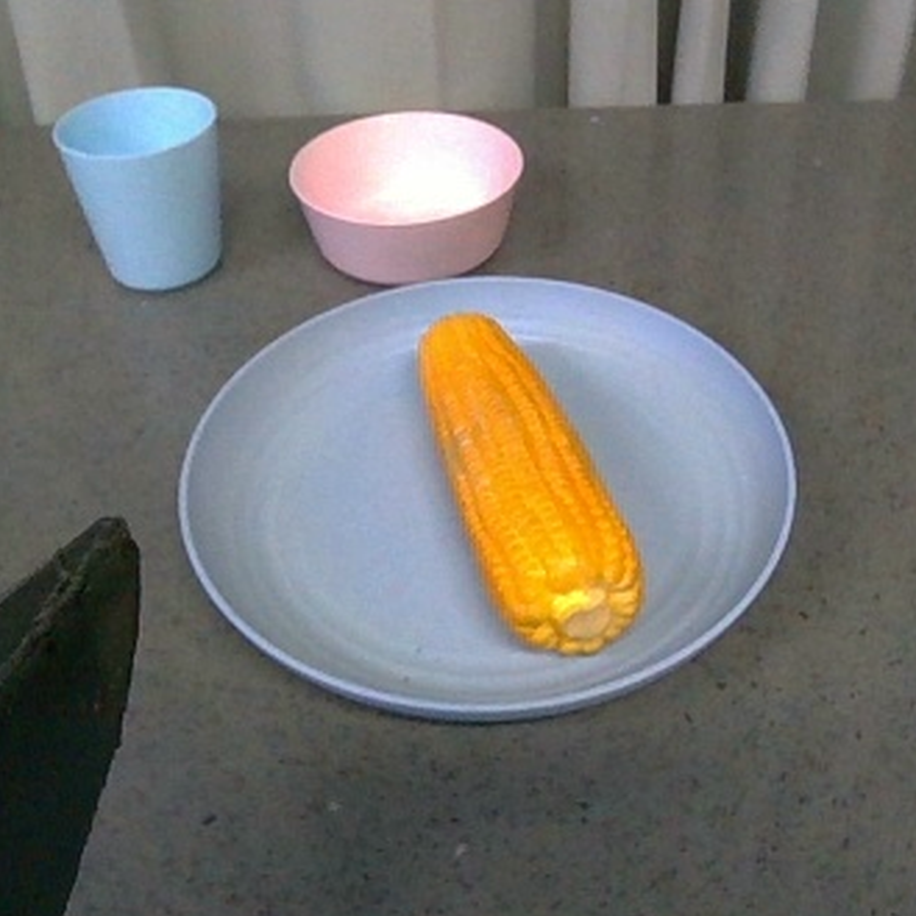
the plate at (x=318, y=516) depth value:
41.5 centimeters
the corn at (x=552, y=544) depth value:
34.7 centimeters
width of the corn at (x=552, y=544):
4.7 centimeters
